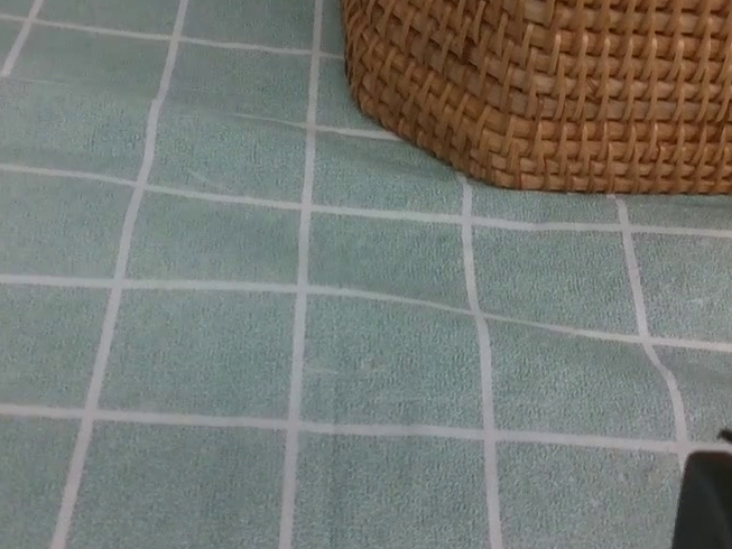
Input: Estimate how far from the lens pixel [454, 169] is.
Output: 0.308 m.
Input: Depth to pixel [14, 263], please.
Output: 0.256 m.
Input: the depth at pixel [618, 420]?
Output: 0.247 m.
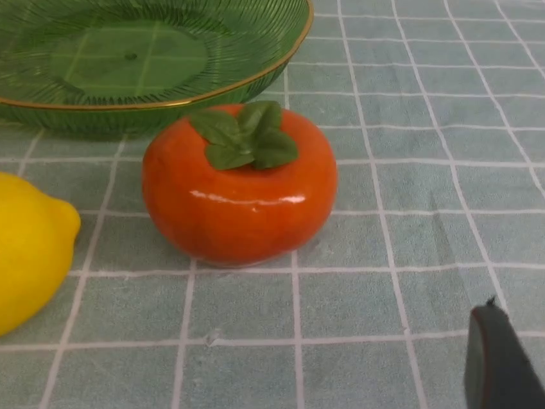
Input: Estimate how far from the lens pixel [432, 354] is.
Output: 0.244 m.
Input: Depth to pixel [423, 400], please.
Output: 0.229 m.
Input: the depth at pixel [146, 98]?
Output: 0.381 m.
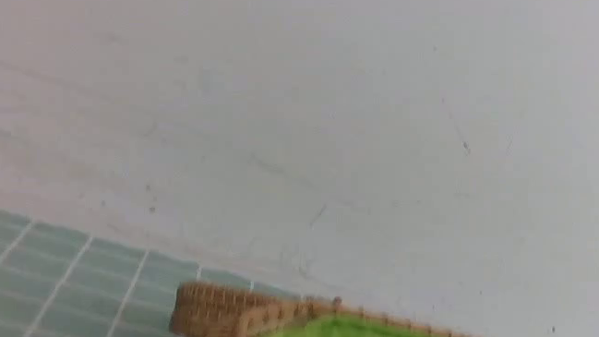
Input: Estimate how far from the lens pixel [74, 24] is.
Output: 0.700 m.
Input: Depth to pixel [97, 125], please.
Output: 0.728 m.
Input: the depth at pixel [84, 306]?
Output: 0.630 m.
